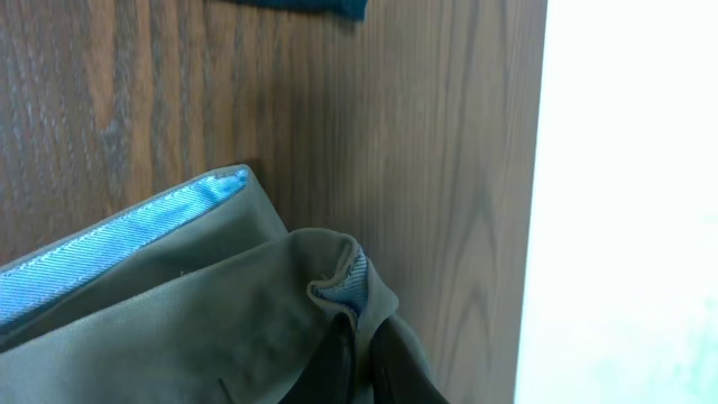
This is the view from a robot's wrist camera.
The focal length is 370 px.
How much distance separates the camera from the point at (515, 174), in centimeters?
34.1
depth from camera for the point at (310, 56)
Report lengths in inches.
7.1
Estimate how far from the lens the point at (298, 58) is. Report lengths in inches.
7.0
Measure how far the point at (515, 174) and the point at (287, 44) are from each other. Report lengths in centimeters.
25.1
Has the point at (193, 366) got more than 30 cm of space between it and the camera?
No.
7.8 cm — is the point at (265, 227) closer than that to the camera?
No.
